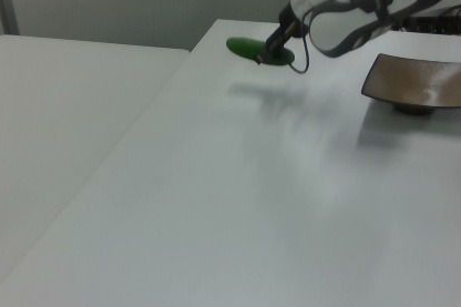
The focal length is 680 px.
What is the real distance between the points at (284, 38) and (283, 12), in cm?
5.2
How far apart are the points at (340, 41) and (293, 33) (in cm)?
21.0
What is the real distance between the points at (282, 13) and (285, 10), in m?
0.01
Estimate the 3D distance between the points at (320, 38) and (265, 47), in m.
0.22
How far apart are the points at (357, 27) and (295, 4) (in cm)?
20.8
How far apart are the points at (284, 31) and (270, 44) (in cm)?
3.8
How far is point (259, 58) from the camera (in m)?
1.49
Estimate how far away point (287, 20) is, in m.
1.38
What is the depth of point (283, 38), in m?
1.41
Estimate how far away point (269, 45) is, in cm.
141.0
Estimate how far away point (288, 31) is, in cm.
139.4
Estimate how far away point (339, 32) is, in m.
1.19
